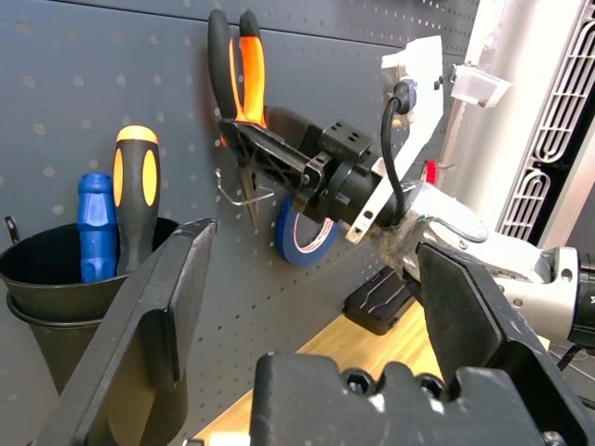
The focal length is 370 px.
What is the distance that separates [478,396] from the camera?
0.061 meters

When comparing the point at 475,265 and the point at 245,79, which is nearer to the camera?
the point at 475,265

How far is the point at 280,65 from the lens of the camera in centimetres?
33.5

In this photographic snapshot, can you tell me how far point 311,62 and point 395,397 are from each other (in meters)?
0.365

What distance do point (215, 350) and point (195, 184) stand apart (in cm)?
18.3

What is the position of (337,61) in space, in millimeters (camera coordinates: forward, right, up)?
(403, 46, 179)

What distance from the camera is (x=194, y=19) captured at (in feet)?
0.840

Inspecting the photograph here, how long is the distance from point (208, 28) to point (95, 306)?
201 millimetres

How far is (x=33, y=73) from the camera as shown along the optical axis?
19.4 cm

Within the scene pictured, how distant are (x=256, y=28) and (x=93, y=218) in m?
0.189

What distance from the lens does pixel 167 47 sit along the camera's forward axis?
24.4 centimetres

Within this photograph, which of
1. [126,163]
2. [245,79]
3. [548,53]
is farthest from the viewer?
[548,53]

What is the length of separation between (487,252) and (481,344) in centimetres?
19.5

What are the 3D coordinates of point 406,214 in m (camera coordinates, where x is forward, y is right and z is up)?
(0.270, 0.081, 0.008)

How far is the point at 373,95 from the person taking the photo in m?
0.487

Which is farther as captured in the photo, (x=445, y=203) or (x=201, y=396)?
(x=201, y=396)

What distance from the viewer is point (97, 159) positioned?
229 mm

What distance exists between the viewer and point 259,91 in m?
0.299

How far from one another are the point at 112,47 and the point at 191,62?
0.055 meters

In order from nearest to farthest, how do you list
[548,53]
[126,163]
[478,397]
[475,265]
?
[478,397], [475,265], [126,163], [548,53]

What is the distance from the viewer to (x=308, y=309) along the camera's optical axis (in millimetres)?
514

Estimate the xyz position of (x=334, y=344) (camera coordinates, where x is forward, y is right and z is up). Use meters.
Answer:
(0.555, 0.057, -0.181)

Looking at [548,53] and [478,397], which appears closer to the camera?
[478,397]
